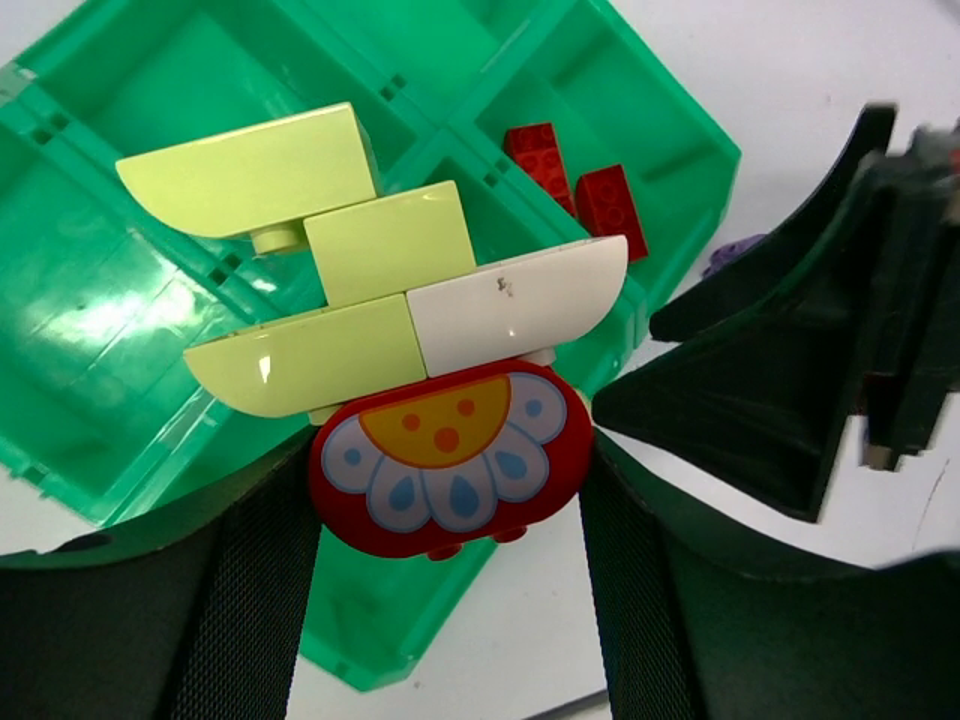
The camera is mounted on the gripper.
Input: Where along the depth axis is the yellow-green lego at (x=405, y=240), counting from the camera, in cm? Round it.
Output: approximately 12 centimeters
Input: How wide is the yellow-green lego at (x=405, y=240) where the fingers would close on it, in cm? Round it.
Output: approximately 2 centimeters
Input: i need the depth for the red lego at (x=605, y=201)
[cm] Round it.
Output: approximately 38 centimeters
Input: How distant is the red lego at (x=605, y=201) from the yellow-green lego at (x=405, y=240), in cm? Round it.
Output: approximately 29 centimeters
